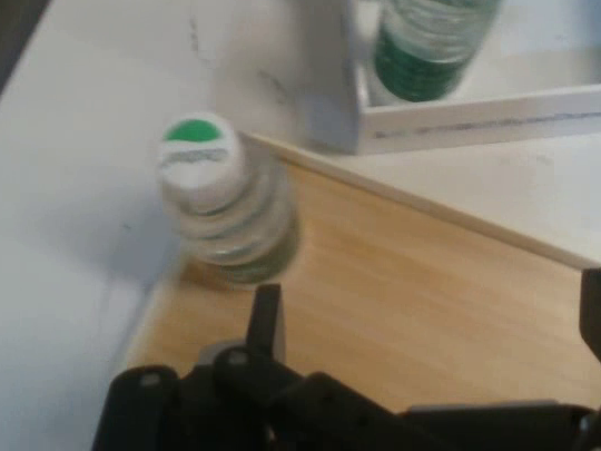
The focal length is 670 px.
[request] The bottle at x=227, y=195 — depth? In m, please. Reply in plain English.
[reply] The bottle at x=227, y=195 has a depth from the camera of 0.263 m.
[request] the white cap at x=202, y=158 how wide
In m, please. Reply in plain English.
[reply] The white cap at x=202, y=158 is roughly 0.032 m across.
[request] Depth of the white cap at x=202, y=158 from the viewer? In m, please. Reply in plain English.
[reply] From the lens, the white cap at x=202, y=158 is about 0.248 m away.
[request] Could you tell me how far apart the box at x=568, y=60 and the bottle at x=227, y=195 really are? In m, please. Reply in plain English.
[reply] Straight-line distance, the box at x=568, y=60 to the bottle at x=227, y=195: 0.296 m.
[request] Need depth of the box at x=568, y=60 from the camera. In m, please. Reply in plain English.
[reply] Along the camera's viewing axis, the box at x=568, y=60 is 0.456 m out.
